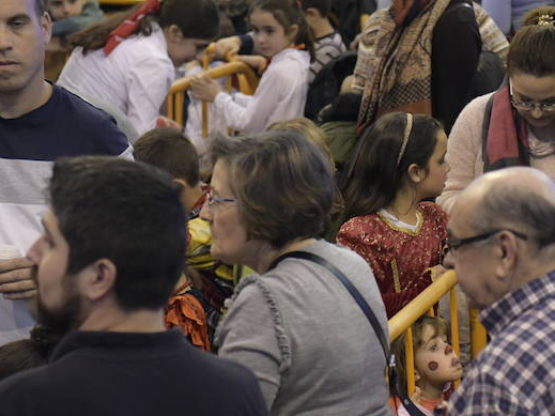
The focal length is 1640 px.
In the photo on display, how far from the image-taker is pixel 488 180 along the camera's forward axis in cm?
288

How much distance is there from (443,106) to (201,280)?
119 centimetres

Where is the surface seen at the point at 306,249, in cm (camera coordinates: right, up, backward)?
(6, -8, -326)

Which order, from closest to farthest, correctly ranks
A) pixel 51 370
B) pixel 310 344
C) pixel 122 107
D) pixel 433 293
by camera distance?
1. pixel 51 370
2. pixel 310 344
3. pixel 433 293
4. pixel 122 107

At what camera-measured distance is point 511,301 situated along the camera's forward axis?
2.83 metres

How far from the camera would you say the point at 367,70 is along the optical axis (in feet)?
18.6

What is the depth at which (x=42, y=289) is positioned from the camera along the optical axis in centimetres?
258

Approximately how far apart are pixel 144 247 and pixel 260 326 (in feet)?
2.09

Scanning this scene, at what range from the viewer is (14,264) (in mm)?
3544

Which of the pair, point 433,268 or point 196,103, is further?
point 196,103

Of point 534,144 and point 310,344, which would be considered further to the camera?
point 534,144

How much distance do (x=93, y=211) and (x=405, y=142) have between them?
217 cm

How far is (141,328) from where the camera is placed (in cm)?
253

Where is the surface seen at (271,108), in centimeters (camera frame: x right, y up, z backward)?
(-3, 41, -674)

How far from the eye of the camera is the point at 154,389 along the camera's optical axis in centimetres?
246

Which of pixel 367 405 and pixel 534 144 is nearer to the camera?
pixel 367 405

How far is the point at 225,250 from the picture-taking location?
330 centimetres

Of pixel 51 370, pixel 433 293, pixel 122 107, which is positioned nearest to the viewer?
pixel 51 370

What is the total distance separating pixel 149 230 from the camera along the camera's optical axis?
2.55 metres

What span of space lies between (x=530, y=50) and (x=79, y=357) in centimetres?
233

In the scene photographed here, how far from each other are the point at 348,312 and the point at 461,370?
130cm

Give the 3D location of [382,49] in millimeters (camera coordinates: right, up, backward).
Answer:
(359, 544, -5628)

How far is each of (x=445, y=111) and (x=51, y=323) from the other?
3.06m
